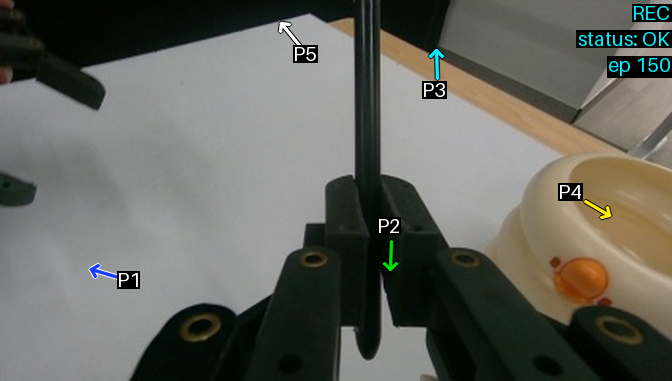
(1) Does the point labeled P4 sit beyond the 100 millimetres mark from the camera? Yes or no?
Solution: yes
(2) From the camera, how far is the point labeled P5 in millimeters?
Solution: about 518 millimetres
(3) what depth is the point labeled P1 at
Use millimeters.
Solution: about 232 millimetres
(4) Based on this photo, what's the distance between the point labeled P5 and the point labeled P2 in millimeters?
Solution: about 521 millimetres
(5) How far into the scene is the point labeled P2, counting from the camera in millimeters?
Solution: about 83 millimetres
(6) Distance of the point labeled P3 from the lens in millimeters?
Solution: about 1855 millimetres
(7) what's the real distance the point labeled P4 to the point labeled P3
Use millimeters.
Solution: about 1857 millimetres
